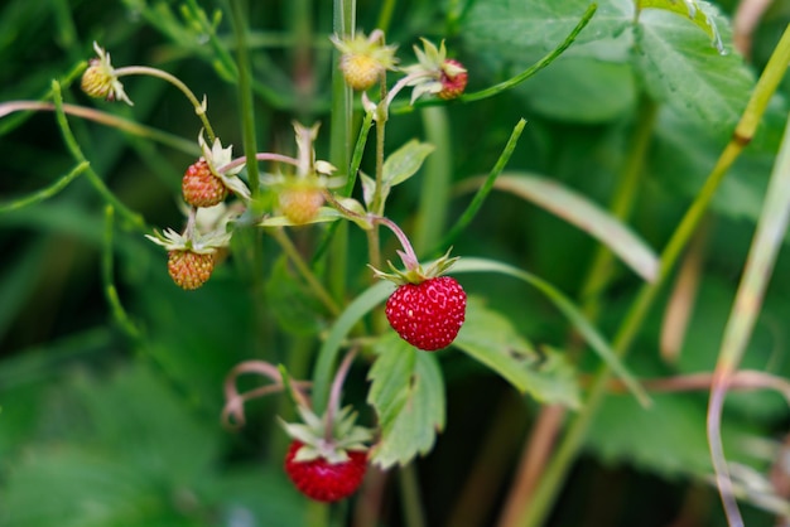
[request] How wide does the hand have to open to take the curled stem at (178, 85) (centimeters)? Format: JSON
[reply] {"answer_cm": 0.1}
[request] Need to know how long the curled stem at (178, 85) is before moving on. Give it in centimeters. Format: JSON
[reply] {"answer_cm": 1.6}
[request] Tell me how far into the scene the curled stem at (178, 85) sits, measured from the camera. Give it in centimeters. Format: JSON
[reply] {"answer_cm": 19.9}
